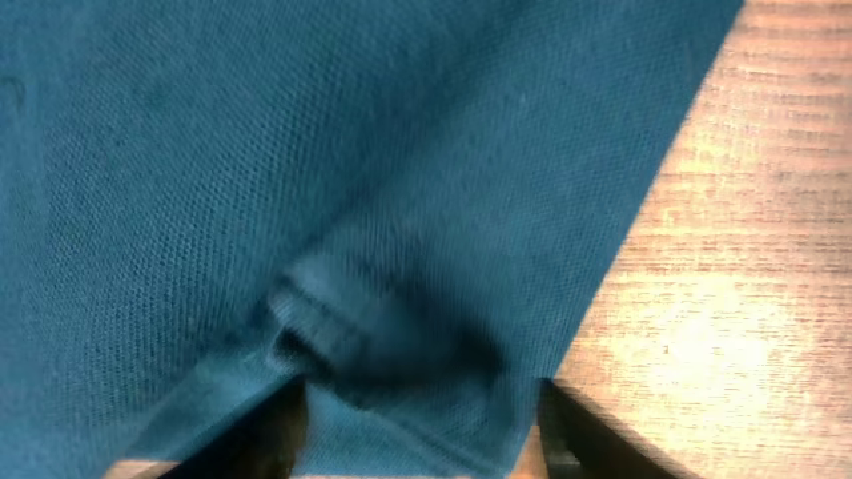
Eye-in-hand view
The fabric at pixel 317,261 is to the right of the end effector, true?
No.
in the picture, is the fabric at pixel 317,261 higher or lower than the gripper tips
Higher.
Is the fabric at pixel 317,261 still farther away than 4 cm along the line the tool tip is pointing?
No.
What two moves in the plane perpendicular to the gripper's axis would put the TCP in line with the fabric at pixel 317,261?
Left 2.5 cm / up 2.3 cm.
